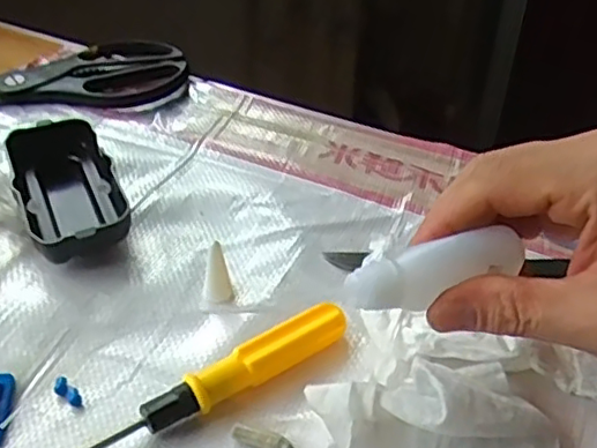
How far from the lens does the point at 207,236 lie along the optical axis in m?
0.39

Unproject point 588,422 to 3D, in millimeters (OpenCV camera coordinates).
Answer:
(123, 84, 298)

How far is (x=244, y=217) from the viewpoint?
398mm

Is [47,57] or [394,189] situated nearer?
[394,189]

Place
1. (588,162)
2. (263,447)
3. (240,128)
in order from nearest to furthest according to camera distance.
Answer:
(588,162), (263,447), (240,128)

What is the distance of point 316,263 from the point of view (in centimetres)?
36.7

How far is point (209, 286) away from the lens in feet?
1.14

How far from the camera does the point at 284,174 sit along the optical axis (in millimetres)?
431

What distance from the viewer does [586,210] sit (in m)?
0.23

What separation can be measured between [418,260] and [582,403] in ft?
0.39

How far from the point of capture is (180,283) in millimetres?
356

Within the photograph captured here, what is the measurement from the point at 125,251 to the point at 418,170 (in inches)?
7.35

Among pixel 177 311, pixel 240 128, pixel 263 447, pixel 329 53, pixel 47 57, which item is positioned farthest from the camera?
pixel 329 53

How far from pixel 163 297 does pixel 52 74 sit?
24.1 cm

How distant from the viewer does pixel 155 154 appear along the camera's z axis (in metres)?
0.45

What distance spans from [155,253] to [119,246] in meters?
0.02

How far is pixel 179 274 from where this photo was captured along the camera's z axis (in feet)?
1.18

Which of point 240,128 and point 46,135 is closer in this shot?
point 46,135

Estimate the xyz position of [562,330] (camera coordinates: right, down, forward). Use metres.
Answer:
(0.090, 0.036, 0.238)

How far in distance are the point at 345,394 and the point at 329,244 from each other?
0.13 metres

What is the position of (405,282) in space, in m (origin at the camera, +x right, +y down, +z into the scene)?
(0.038, 0.021, 0.246)

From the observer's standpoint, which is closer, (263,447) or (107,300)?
(263,447)

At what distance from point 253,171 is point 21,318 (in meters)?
0.17
